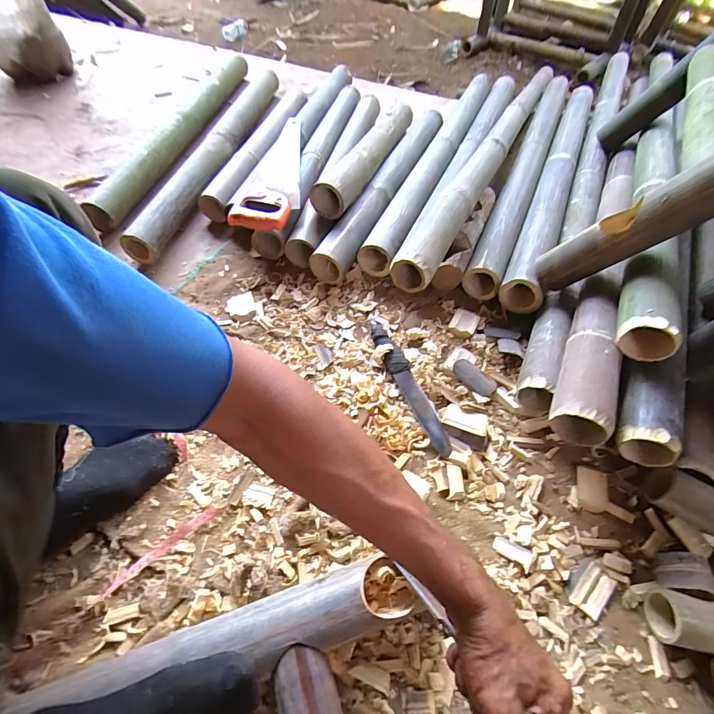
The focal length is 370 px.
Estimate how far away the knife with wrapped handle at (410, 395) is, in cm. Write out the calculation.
Opposite edges: (371, 321), (449, 455)
Actual span ≈ 26.0 cm
Span in pixels = √((449 − 371)² + (455 − 321)²) = 155 px
Distance from the camera = focal length × actual span / span in pixels = 370 × 26.0 / 155 = 62.1 cm
